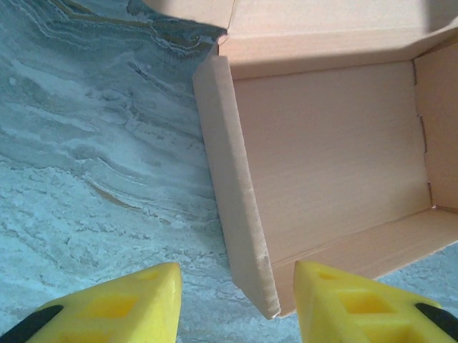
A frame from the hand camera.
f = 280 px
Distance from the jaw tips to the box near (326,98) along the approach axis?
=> 9.4 centimeters
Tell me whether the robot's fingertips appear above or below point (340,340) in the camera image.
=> Above
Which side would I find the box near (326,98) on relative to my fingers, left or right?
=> Right
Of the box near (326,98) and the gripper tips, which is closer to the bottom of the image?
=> The gripper tips
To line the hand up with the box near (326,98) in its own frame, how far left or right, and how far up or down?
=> Right: 5.1 centimeters and up: 4.1 centimeters
